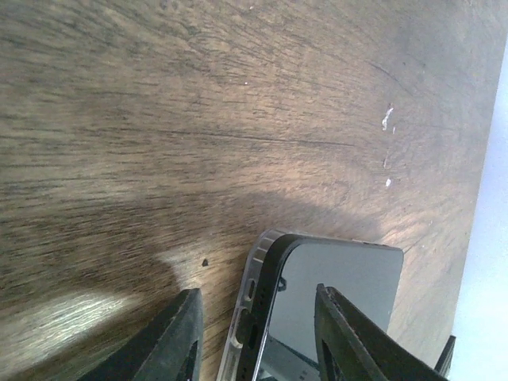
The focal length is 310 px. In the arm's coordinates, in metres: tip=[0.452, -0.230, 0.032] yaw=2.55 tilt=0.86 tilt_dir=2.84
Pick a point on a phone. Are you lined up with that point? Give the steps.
Phone: pixel (258, 337)
Spot straight below the gripper: (216, 285)
Error right in the image ≈ 0.004 m
Error up in the image ≈ -0.017 m
Image right, in the arm's axes = (cos(yaw), sin(yaw)) = (cos(2.55), sin(2.55)) = (-0.830, 0.558)
Image up, in the arm's axes = (-sin(yaw), cos(yaw)) = (-0.558, -0.830)
Move = error right · image right + error up · image up = 0.004 · (-0.830, 0.558) + (-0.017) · (-0.558, -0.830) = (0.006, 0.016) m
New position = tip + move = (0.452, -0.230) + (0.006, 0.016) = (0.458, -0.214) m
Length of the move = √(0.006² + 0.016²) = 0.017 m
Lined up (within 0.02 m)? 0.017 < 0.02, so yes
